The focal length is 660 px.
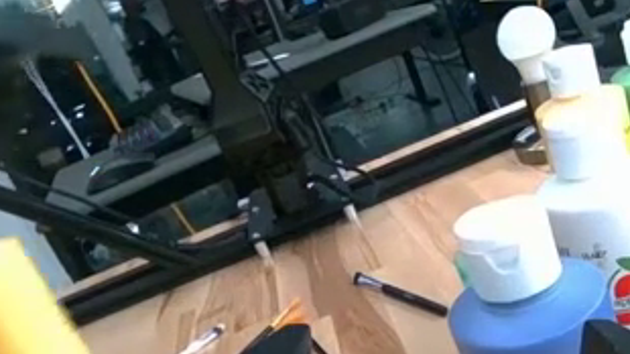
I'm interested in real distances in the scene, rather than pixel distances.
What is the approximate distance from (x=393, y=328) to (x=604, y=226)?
0.888 feet

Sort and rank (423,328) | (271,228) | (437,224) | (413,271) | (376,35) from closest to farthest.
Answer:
(423,328)
(413,271)
(437,224)
(271,228)
(376,35)

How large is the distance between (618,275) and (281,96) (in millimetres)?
560

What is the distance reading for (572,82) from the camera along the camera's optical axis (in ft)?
1.137

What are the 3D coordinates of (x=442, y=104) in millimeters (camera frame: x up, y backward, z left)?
(392, -3596, -704)

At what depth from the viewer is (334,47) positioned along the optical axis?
1.320 meters

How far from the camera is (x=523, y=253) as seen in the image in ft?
0.589

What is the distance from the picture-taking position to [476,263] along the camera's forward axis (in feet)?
0.610

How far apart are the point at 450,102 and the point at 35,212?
3.043 meters

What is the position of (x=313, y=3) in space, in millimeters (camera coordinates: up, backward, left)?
(388, -1528, -4)

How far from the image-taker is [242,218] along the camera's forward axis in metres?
0.850

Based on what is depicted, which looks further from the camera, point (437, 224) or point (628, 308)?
point (437, 224)

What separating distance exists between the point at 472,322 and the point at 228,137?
1.838 ft

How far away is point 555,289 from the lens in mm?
183

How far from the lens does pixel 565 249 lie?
0.244m

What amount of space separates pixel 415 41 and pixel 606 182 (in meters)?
1.146

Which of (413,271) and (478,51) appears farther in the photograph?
(478,51)

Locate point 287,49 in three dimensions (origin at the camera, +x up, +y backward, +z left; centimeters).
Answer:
(26.0, -140.4, 5.1)

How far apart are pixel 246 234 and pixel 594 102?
501 mm

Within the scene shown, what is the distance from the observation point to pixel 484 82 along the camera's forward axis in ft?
11.530

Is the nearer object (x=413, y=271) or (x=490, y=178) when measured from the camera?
(x=413, y=271)

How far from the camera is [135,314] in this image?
73.5cm

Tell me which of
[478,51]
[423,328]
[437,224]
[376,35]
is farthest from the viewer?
[478,51]
